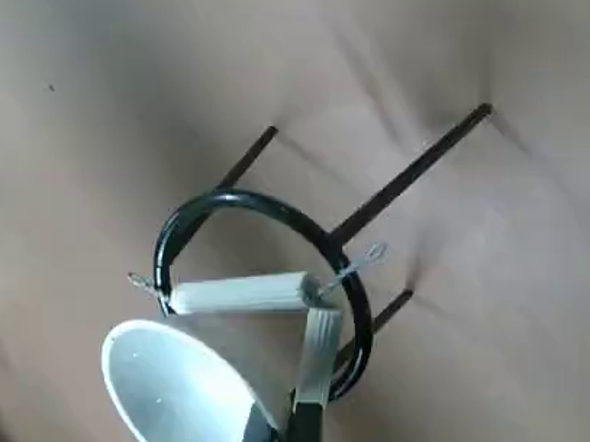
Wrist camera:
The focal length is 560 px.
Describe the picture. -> A white cup is seen close to the camera above a black three-legged ring stand with white tubes and twisted wire across it, on a plain pale brownish surface.
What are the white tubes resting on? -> A black metal ring
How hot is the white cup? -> The photo can't show the cup's temperature.
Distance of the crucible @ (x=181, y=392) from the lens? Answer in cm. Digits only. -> 17.2
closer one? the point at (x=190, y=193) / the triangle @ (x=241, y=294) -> triangle @ (x=241, y=294)
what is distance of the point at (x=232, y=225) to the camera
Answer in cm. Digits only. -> 34.1
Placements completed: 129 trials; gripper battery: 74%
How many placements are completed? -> 129 trials have been completed.
